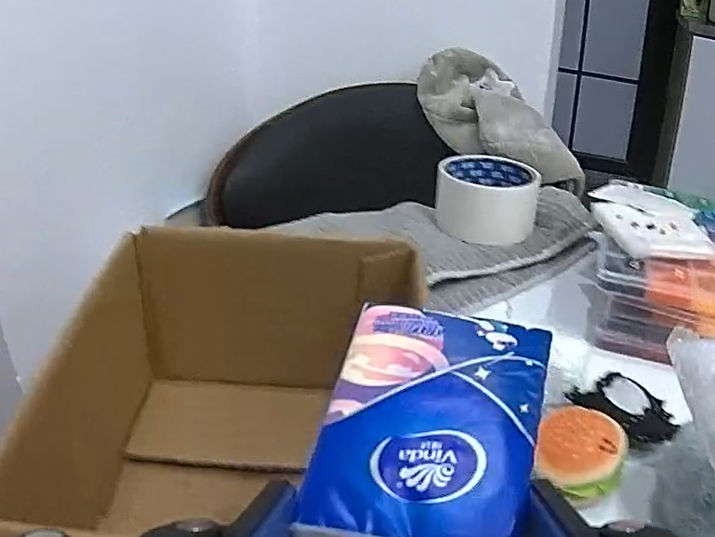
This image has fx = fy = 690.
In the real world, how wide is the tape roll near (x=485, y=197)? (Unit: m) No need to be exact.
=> 0.08 m
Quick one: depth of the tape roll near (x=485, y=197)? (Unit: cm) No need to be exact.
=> 54 cm
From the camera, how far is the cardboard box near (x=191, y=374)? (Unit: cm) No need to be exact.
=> 39 cm
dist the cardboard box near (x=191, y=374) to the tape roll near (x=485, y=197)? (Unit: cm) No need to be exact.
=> 27 cm
